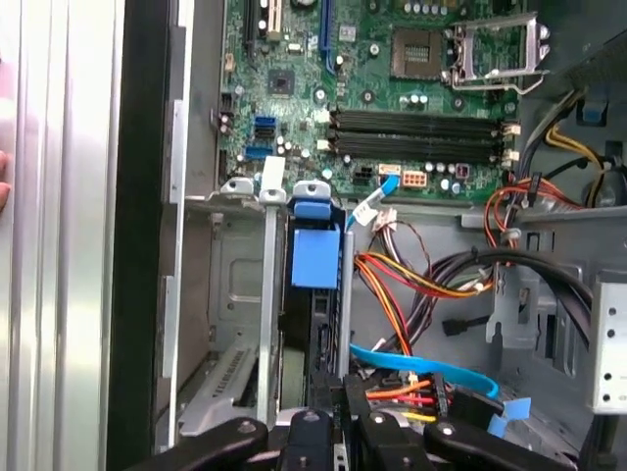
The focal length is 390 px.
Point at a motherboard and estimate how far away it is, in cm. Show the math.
Pixel: (336, 85)
Edge pixels: (221, 92), (517, 102)
Size in pixels = √((517 - 221)² + (102 - 92)²) = 296 px
Physical size ≈ 24.3 cm
Distance from the camera = focal length × physical size / size in pixels = 390 × 24.3 / 296 = 32.0 cm
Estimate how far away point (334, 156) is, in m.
0.316
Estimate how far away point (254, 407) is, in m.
0.218
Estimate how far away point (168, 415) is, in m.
0.171
